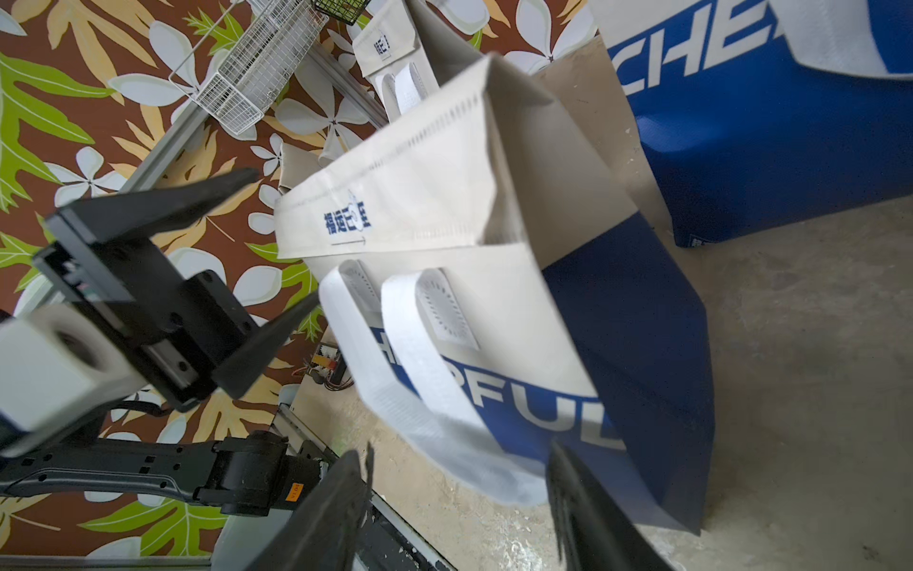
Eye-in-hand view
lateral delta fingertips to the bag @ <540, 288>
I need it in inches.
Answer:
0.9 in right
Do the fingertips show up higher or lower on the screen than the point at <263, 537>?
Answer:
higher
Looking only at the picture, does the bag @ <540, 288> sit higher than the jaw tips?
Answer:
yes
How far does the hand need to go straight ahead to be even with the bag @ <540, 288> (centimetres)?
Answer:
roughly 1.3 cm
